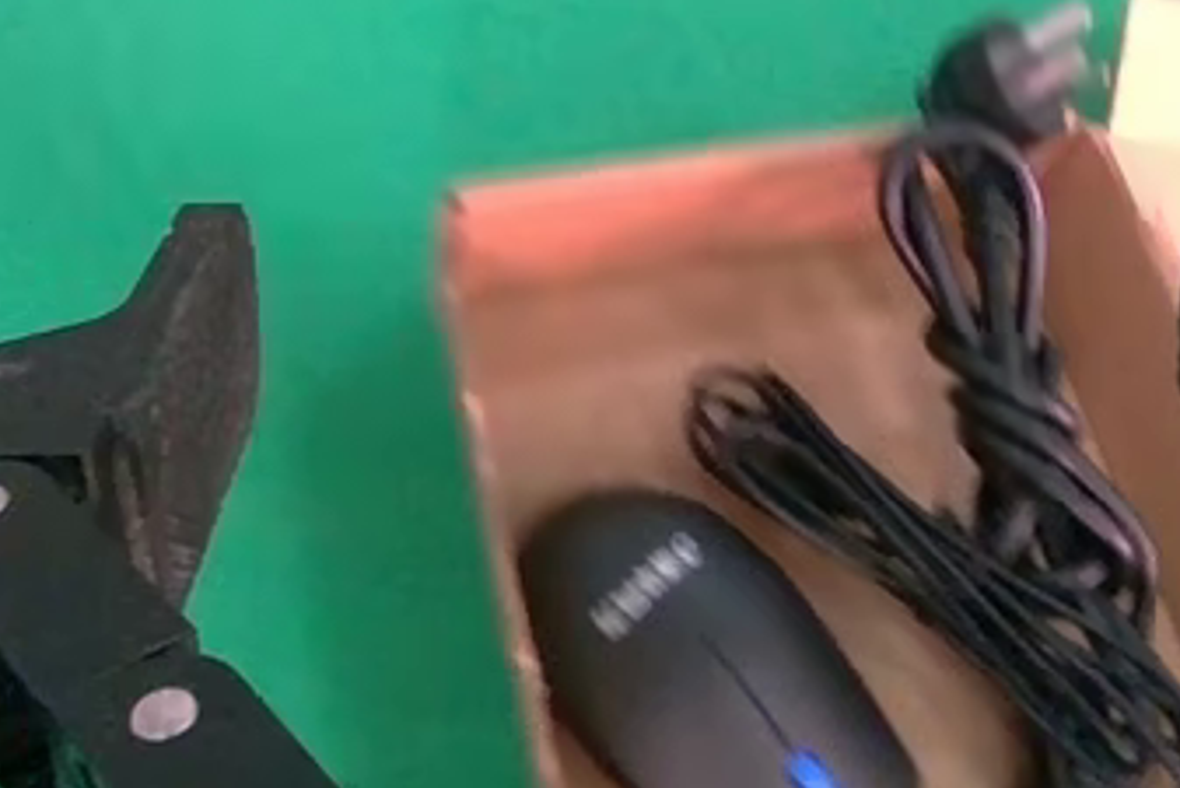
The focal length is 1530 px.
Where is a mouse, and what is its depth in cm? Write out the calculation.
Pixel: (702, 681)
Endpoints: (621, 780), (807, 605)
Apparent span = √((807 − 621)² + (780 − 605)²) = 255 px
Actual span ≈ 5.6 cm
Depth = focal length × actual span ÷ apparent span = 1530 × 5.6 ÷ 255 = 33.6 cm
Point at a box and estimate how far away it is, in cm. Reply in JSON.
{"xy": [639, 271], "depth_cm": 42.3}
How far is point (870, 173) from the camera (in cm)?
42.0
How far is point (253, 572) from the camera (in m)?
0.361
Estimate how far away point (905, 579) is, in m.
0.376
